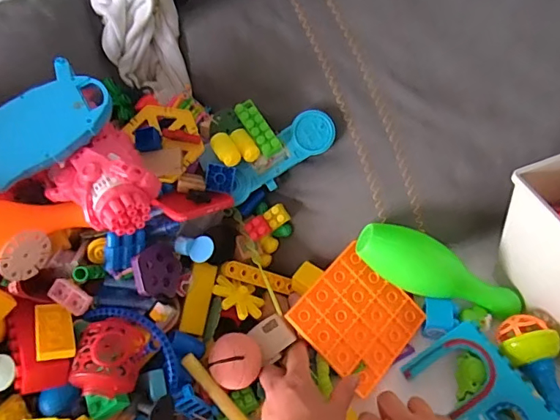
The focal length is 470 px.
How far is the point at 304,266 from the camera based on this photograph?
56.7 cm

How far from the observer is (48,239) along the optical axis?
47.6cm

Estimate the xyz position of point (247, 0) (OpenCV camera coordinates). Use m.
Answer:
(-0.040, -0.261, 0.588)

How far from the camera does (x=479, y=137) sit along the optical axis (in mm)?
560

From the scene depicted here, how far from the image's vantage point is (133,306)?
479 millimetres

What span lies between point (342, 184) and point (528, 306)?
0.254 metres

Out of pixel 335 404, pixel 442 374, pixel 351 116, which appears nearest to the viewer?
pixel 335 404

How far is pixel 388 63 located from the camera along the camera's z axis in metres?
0.559

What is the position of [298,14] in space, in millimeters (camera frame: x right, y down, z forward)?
(22, -238, 573)

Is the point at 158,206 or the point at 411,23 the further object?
the point at 411,23

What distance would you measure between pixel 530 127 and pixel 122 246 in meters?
0.491

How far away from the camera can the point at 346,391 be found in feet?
1.582

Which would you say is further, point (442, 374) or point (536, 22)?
point (536, 22)

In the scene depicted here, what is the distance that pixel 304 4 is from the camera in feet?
1.891

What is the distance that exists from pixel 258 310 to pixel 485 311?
26.3 centimetres

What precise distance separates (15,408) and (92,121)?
0.282 meters

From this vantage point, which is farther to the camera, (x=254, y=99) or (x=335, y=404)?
(x=254, y=99)

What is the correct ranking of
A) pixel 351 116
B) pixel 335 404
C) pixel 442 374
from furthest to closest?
1. pixel 351 116
2. pixel 442 374
3. pixel 335 404

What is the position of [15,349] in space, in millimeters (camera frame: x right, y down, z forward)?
(-248, 131, 442)

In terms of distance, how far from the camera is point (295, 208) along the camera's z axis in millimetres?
581

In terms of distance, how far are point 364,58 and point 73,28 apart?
13.45 inches

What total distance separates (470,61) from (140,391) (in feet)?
1.688

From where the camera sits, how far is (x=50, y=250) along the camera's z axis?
48.1 centimetres
